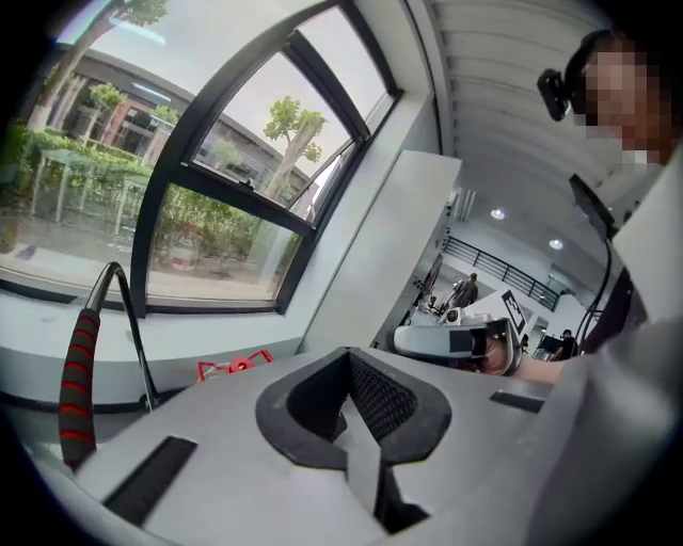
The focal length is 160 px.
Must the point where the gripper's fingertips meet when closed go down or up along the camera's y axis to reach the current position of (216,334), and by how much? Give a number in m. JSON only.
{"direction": "down", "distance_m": 0.268}

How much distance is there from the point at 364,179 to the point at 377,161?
0.163 meters

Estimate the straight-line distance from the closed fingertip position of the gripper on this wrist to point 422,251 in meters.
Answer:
0.790

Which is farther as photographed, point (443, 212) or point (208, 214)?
point (443, 212)

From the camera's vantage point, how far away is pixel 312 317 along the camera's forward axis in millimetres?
1058

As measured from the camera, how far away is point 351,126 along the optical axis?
87.4cm

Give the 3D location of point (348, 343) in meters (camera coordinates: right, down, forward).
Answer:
(0.023, 0.433, 0.909)

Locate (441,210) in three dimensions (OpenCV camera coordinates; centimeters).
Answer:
(51.1, -32.3, 74.8)

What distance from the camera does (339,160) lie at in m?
1.042

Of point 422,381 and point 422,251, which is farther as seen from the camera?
point 422,251

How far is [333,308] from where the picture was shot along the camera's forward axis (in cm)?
99.5

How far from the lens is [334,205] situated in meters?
1.075

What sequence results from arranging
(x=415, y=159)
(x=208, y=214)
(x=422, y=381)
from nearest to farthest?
(x=422, y=381), (x=208, y=214), (x=415, y=159)

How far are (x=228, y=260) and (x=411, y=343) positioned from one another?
1.047 meters

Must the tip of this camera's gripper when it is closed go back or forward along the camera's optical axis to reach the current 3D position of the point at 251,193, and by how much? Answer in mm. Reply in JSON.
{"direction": "forward", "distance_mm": 572}

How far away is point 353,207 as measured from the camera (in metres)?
1.012

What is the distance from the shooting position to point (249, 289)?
1043mm

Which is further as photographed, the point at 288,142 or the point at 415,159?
the point at 415,159

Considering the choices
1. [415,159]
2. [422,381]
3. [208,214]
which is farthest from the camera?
[415,159]

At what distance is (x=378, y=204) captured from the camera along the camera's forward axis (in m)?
0.942

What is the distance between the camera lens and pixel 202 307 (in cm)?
70.4

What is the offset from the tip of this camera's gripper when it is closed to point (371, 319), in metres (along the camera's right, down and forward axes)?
(0.143, 0.212, 0.751)

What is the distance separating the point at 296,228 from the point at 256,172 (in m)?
0.419

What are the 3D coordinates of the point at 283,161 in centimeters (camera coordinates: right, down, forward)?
(-35.1, -63.1, 78.4)

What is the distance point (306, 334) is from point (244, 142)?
120.2cm

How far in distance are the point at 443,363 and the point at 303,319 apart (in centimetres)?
107.6

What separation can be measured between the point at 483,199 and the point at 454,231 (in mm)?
2022
